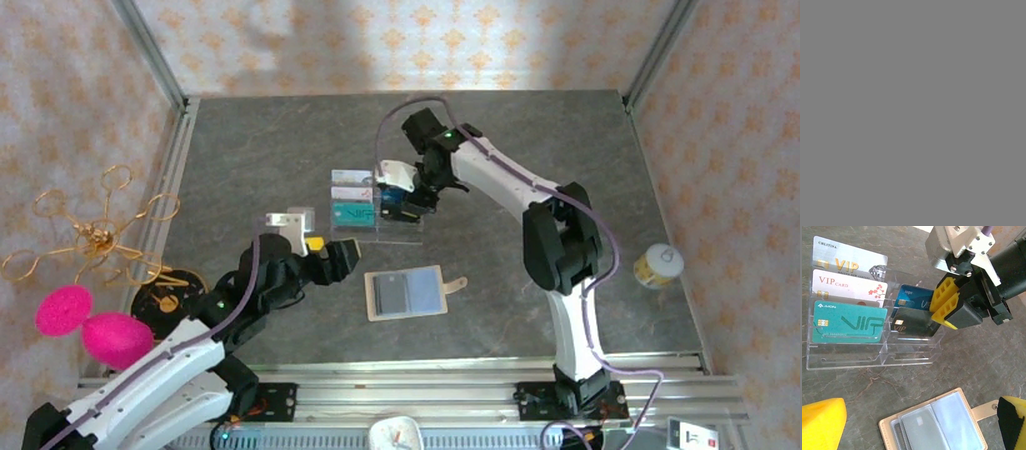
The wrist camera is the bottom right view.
Input: How much length does the teal VIP card @ (849, 321) have? I need it in metres. Digits only.
Output: 0.086
Input: Longest visible extent of the silver-white VIP card @ (848, 260)? I need it in metres. Digits only.
Output: 0.084
Input: Let me know whether the silver-white VIP card @ (848, 260) exceeds 0.07 meters in width. Answer yes or no.
Output: No.
Input: Which lies at the greater depth: the silver-white VIP card @ (848, 260) or the bright blue card @ (913, 300)?
Output: bright blue card
Input: Which is farther from the spot the photo was taken from, the near-black card @ (913, 326) or the teal VIP card @ (849, 321)?
Output: near-black card
